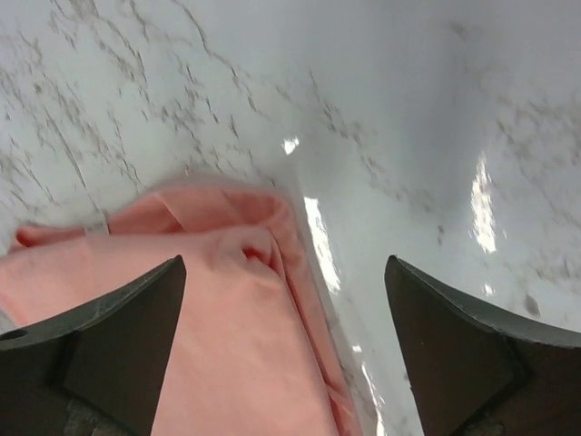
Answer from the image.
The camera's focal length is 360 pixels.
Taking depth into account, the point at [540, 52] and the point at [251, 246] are 138 mm apart.
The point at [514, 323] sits 80 mm from the camera.
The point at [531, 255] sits 158 mm from the camera.
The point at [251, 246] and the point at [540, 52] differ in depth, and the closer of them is the point at [540, 52].
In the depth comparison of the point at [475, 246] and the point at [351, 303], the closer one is the point at [475, 246].
